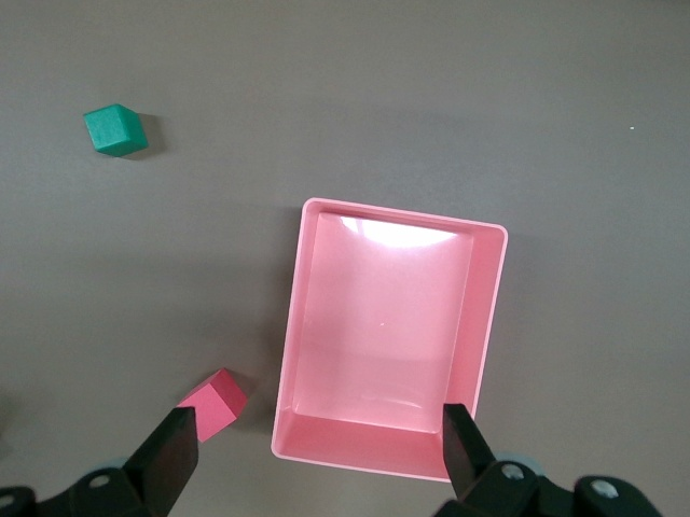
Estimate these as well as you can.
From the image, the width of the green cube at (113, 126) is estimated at 6 cm.
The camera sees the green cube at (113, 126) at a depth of 53 cm.
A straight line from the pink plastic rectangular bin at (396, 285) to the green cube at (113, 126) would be 42 cm long.
